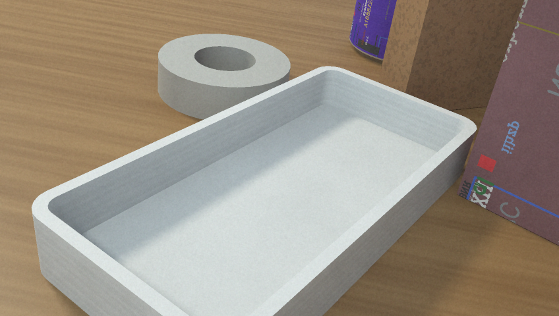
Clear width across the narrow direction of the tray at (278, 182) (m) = 0.075
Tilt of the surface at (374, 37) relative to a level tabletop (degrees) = 90
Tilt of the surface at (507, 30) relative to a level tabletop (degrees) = 90
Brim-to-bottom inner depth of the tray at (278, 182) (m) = 0.020
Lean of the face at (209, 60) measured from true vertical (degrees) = 0
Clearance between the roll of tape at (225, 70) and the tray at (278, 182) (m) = 0.011
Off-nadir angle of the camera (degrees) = 58
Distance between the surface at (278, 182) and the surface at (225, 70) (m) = 0.108
